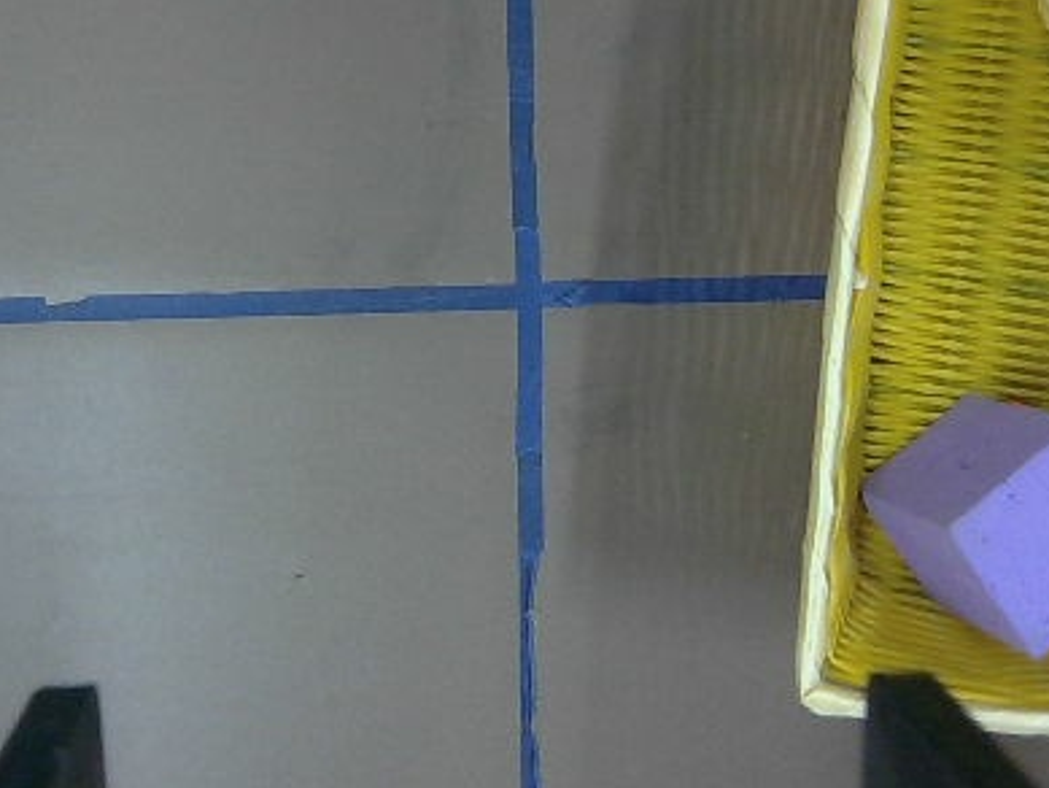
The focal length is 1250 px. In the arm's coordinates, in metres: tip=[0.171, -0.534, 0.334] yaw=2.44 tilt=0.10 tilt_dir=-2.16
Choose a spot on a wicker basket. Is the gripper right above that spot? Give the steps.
Wicker basket: at (1039, 198)
Where the gripper would land: (428, 406)
Error right in the picture ~ 0.238 m
Error up in the picture ~ 0.078 m
Picture right, in the arm's axes = (cos(yaw), sin(yaw)) = (cos(2.44), sin(2.44)) = (-0.764, 0.645)
Picture up, in the arm's axes = (-sin(yaw), cos(yaw)) = (-0.645, -0.764)
Move = error right * picture right + error up * picture up = 0.238 * (-0.764, 0.645) + 0.078 * (-0.645, -0.764) = (-0.232, 0.094) m
New position = tip + move = (0.171, -0.534) + (-0.232, 0.094) = (-0.061, -0.440) m
Length of the move = sqrt((-0.232)**2 + 0.094**2) = 0.250 m
Lined up (within 0.02 m)? 0.250 >= 0.02, so no
